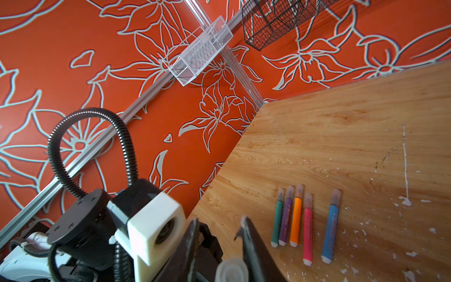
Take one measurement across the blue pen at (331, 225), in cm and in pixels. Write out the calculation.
Real size ~ 13.5 cm
Opposite edges: (326, 262), (337, 189)
Apparent size = sqrt((337 - 326)**2 + (262 - 189)**2) = 74 px
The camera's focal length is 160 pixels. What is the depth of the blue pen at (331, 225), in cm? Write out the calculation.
Depth = focal length * real size / apparent size = 160 * 13.5 / 74 = 29.2 cm
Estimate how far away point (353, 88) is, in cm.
51.0
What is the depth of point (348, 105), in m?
0.477
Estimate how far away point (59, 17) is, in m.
0.489
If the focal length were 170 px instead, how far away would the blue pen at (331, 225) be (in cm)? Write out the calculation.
Depth = focal length * real size / apparent size = 170 * 13.5 / 74 = 31.0 cm
